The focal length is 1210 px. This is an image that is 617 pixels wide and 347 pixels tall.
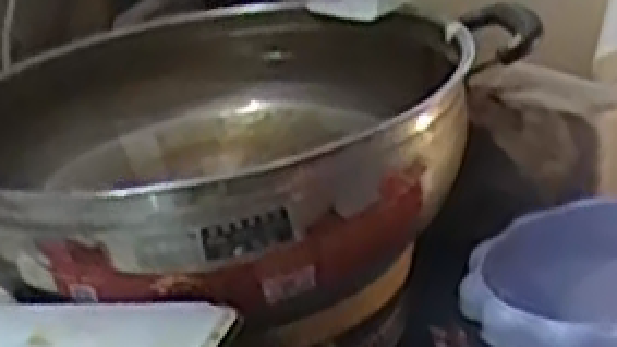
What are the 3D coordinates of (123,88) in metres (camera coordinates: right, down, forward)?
(-0.128, -0.059, 0.847)

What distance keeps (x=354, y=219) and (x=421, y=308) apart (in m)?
0.186

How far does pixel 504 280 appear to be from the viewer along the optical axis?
71.5cm

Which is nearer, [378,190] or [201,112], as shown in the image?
[378,190]

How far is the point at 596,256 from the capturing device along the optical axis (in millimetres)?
707

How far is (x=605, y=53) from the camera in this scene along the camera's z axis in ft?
2.735

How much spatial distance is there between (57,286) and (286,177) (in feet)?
0.446

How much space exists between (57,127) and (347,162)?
301mm

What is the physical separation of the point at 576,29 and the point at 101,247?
0.431 m

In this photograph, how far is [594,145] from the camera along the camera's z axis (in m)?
0.807

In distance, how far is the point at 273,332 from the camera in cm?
65.2

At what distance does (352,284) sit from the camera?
0.661m

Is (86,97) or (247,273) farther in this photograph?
(86,97)

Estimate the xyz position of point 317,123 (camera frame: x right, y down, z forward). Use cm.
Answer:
(0.6, -3.4, 82.6)

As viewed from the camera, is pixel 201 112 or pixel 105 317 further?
pixel 201 112

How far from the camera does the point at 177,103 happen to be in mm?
845

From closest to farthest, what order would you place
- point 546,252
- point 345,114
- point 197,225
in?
point 197,225, point 546,252, point 345,114

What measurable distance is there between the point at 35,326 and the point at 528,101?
0.352 metres

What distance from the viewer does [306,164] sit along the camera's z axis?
1.970ft

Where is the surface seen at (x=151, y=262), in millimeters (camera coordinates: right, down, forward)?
(-78, 44, 605)

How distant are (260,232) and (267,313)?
59 mm

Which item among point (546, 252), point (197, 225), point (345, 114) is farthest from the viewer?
point (345, 114)

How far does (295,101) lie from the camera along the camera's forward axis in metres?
0.831
